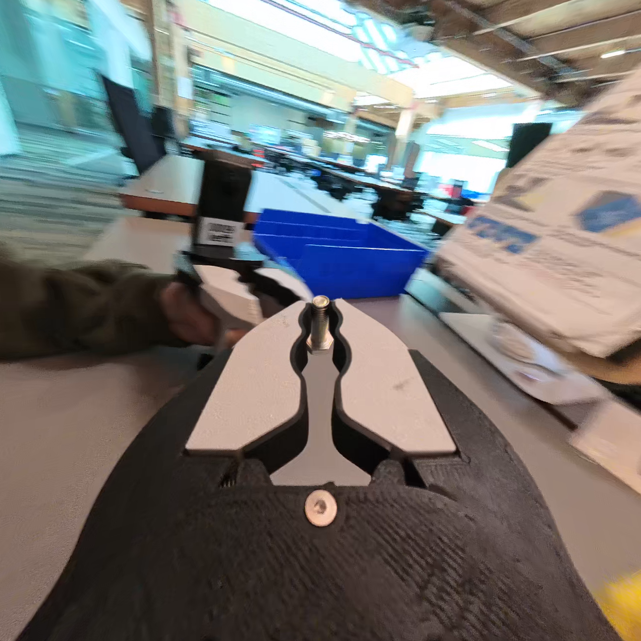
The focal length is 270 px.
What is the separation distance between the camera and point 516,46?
449.4cm

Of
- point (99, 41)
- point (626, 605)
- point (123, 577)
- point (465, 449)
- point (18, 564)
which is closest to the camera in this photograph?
point (123, 577)

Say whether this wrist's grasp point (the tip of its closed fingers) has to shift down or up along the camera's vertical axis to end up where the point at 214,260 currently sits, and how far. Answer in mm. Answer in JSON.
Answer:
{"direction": "up", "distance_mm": 43}

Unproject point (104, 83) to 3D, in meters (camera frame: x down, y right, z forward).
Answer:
(-0.767, -0.701, 0.872)

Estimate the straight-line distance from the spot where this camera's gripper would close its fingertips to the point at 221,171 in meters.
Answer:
0.161

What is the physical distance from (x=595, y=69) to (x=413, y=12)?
359.9 cm

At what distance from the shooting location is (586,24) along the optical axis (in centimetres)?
395.5

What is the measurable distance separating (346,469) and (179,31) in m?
7.206

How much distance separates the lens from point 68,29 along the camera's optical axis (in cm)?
402.4

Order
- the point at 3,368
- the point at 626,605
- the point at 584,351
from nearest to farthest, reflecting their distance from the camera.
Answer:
the point at 626,605 < the point at 3,368 < the point at 584,351

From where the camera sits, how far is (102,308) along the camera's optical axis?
10.33 inches

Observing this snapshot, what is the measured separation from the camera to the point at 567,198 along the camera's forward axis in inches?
14.30

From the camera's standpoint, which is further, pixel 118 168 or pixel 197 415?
pixel 118 168

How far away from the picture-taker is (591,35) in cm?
397.2

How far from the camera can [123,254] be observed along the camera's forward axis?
0.461 m

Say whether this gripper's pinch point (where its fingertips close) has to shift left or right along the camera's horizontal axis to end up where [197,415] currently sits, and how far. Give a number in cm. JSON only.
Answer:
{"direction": "left", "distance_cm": 3.3}

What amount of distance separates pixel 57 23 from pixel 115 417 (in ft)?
21.704

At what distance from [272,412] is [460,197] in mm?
4556

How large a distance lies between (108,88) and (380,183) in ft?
9.597

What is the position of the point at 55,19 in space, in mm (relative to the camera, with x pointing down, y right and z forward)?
(-4197, -3703, 3754)

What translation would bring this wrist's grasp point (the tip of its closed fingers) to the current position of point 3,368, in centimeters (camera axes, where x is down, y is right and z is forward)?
(5.0, -28.1, 9.3)

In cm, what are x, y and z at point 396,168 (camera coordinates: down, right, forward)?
(-166.6, 83.0, 295.2)

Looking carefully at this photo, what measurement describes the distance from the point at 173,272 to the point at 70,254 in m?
2.037

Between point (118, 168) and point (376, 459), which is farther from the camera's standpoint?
point (118, 168)

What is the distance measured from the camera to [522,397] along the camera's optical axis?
1.187ft

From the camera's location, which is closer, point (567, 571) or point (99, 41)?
point (567, 571)

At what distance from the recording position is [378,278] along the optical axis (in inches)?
19.59
